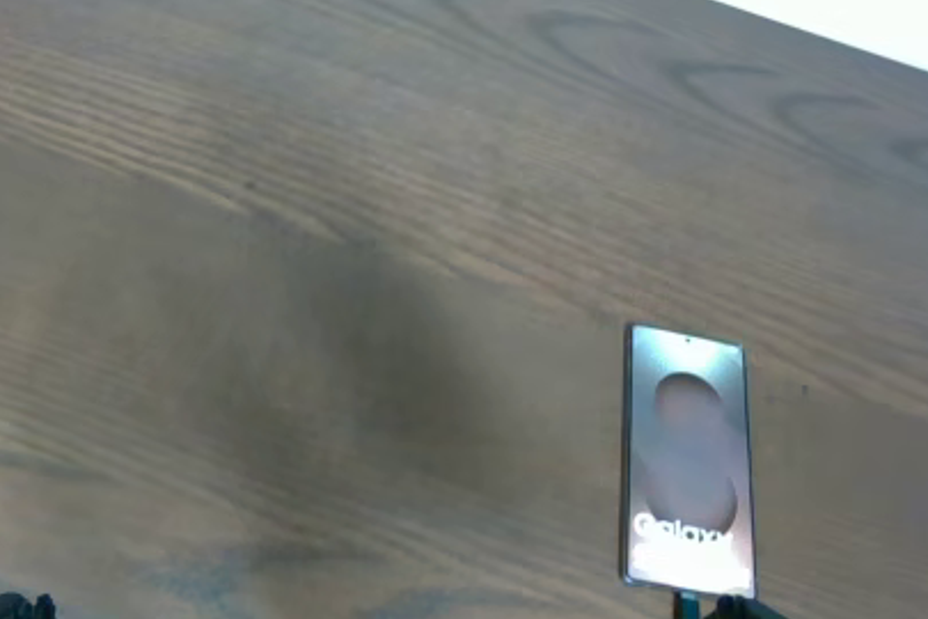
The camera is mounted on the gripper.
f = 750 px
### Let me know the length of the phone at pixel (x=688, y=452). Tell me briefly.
Approximately 15.9 cm.

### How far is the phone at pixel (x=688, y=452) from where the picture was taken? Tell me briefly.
Maybe 44.1 cm.

